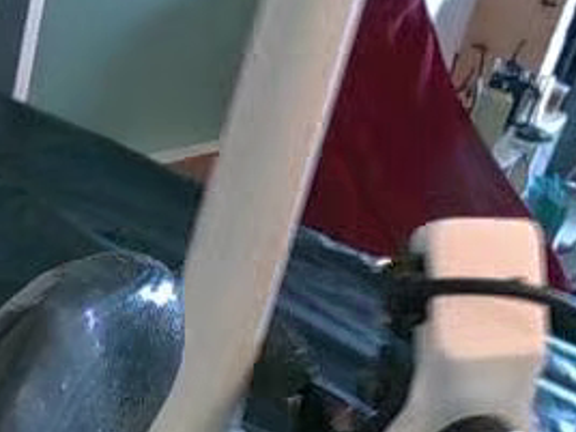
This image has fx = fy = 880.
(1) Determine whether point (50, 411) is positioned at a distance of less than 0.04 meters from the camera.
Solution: No.
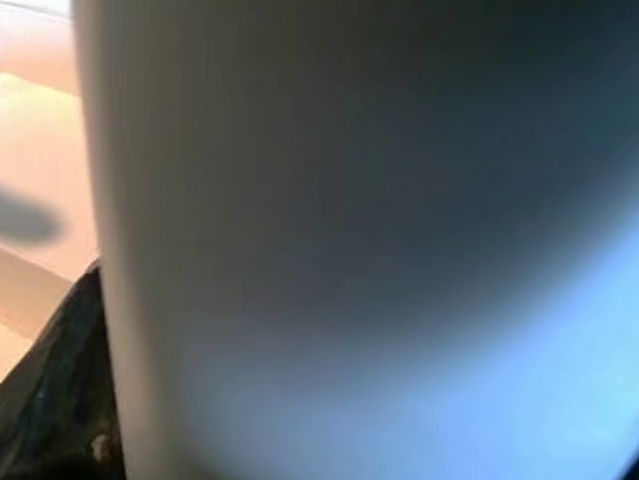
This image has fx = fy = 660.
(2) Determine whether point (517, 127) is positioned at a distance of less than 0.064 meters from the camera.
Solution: Yes.
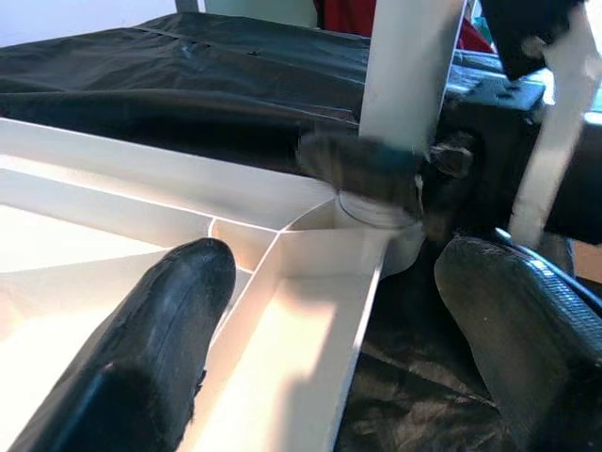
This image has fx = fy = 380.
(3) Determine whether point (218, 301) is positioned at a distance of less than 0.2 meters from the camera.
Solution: Yes.
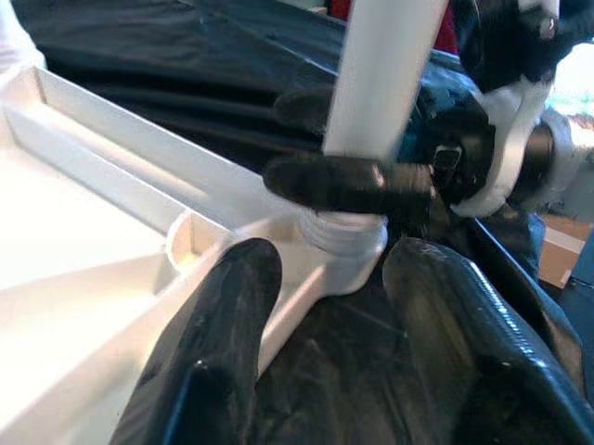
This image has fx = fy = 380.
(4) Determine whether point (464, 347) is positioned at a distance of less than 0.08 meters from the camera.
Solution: Yes.
